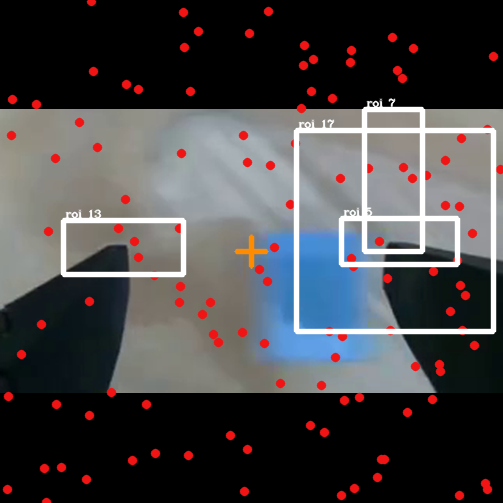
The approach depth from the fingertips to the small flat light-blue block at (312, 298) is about 10.1 cm.
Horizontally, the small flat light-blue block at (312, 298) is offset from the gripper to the right.
